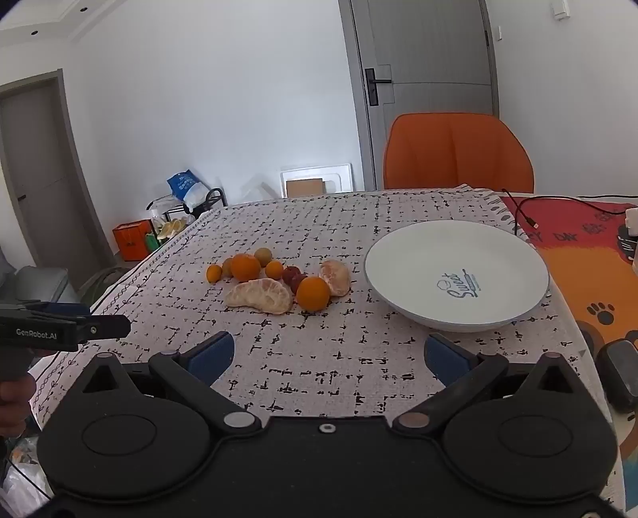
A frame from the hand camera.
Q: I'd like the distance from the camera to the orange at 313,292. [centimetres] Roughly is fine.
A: 31 centimetres.
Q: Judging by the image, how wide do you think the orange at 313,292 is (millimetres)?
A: 36 millimetres.
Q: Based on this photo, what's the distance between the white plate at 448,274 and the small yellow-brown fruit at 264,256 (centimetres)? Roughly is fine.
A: 25 centimetres.
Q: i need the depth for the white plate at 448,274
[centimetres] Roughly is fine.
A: 33 centimetres.
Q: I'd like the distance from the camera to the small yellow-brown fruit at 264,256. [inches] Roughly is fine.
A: 16 inches.
